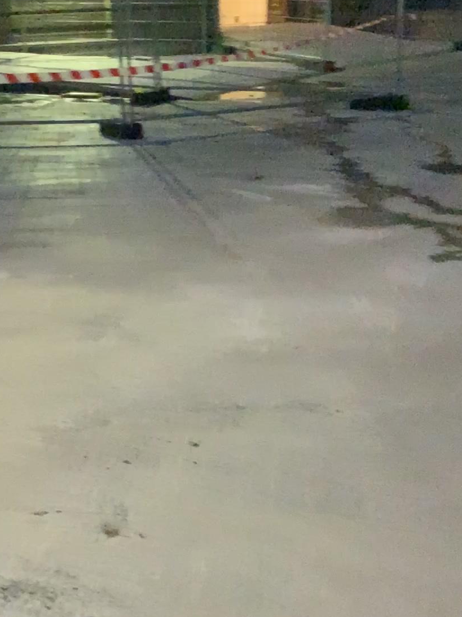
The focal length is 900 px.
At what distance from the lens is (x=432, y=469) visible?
2.92 metres

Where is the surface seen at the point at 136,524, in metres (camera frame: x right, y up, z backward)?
(-0.27, -0.63, -2.57)

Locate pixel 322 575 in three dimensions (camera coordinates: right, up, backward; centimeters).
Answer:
(24, -71, -236)

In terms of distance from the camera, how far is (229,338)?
13.2 feet

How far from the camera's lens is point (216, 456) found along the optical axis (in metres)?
2.97

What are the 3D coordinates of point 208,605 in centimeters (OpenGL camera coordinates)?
(-6, -75, -223)

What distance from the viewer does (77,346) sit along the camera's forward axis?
3933 mm

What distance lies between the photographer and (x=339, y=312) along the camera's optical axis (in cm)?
435

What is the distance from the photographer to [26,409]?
10.9 ft

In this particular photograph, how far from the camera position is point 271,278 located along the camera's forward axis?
488 cm

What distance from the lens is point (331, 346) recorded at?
3.93 meters

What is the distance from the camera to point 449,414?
3306 mm
